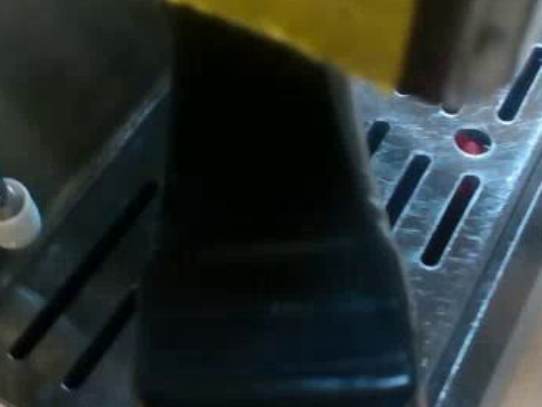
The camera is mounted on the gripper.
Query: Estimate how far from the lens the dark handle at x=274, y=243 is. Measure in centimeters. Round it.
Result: 9 centimeters
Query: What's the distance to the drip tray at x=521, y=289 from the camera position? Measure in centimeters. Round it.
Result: 27 centimeters
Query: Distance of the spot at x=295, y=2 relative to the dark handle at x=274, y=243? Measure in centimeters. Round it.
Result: 4 centimeters
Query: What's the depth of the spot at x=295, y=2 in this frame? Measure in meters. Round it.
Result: 0.06 meters
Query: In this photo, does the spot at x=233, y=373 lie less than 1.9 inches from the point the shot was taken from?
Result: no
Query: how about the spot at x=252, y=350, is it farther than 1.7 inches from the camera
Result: yes
